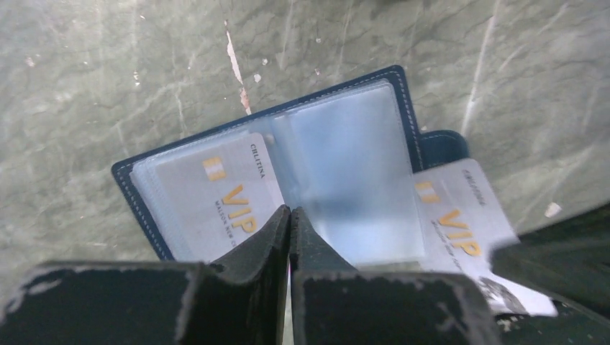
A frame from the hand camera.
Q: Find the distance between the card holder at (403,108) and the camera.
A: Roughly 166 mm from the viewpoint.
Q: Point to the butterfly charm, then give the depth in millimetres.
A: No butterfly charm in view, so I can't say.
